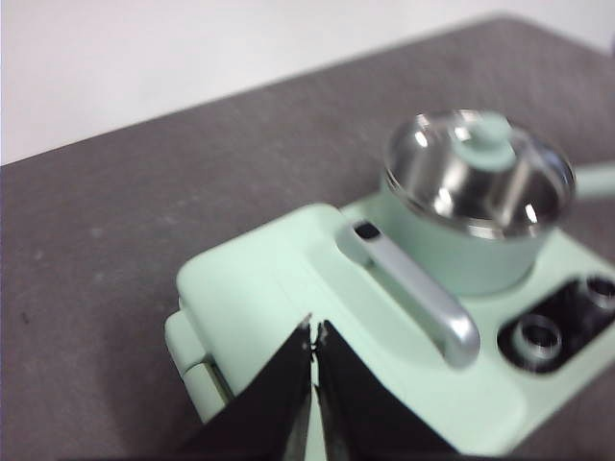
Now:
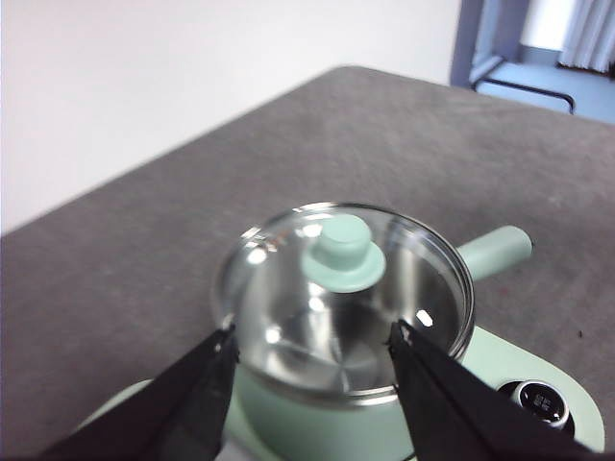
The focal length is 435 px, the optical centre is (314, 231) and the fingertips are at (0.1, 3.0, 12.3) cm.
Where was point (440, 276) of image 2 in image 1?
[548, 182]
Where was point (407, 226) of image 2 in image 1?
[534, 143]
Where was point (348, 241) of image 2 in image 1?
[493, 134]
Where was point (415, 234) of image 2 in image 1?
[539, 150]
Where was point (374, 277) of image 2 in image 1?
[504, 165]
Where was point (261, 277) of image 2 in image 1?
[419, 158]
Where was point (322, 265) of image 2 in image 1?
[469, 149]
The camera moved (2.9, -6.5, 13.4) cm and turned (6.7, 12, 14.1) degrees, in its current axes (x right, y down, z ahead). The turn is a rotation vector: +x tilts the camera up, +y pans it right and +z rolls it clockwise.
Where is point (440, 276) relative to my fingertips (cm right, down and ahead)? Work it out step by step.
Match in image 1: (548, 182)
Lens distortion: small
With the camera's turn undone = (548, 182) rotated by (-6.7, -12, -14.1) degrees = (429, 195)
Shift in y = 195 − 276 = -81 px
Pixels from centre = 195 − 231 = -36 px
Depth = (focal length × move down − pixels from centre × move ahead) / shift = (435 × (-6.5) − (-36) × 13.4) / (-81) = (-2827.5 − (-482.4)) / (-81) = -2345.1 / (-81) = 29.0 cm
Right of the camera = (x − centre x) × depth / focal length = (440 − 314) × 29.0 / 435 = 8.4 cm
Down from the camera = (y − centre y) × depth / focal length = (276 − 231) × 29.0 / 435 = 3.0 cm
Offset = (right, down, depth) − fingertips = (8.4, 3.0, 29.0) − (0.1, 3.0, 12.3) = (8.3, 0.0, 16.7) cm
Would closing now pinch that exact spot? no
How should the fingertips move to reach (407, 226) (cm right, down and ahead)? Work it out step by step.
Match in image 1: (534, 143)
Lens distortion: small
With the camera's turn undone = (534, 143) rotated by (-6.7, -12, -14.1) degrees = (408, 164)
Shift in y = 164 − 226 = -62 px
Pixels from centre = 164 − 231 = -67 px
Depth = (focal length × move down − pixels from centre × move ahead) / shift = (435 × (-6.5) − (-67) × 13.4) / (-62) = (-2827.5 − (-897.8)) / (-62) = -1929.7 / (-62) = 31.1 cm
Right of the camera = (x − centre x) × depth / focal length = (407 − 314) × 31.1 / 435 = 6.6 cm
Down from the camera = (y − centre y) × depth / focal length = (226 − 231) × 31.1 / 435 = -0.4 cm
Offset = (right, down, depth) − fingertips = (6.6, -0.4, 31.1) − (0.1, 3.0, 12.3) = (6.5, -3.4, 18.8) cm
Would closing now pinch that exact spot? no
